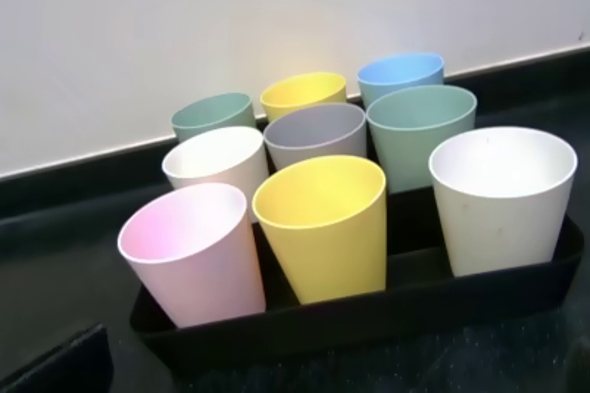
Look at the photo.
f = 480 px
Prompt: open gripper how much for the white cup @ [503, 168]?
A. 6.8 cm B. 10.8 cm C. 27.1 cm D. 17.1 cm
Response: A.

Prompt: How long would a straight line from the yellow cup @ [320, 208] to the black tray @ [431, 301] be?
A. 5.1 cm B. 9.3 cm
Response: B.

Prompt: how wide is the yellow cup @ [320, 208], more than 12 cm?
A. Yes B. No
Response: B.

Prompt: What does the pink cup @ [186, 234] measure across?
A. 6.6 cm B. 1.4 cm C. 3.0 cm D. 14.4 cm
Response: A.

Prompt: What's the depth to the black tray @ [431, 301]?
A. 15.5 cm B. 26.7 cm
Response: B.

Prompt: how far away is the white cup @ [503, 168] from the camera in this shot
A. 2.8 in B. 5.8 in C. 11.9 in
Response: C.

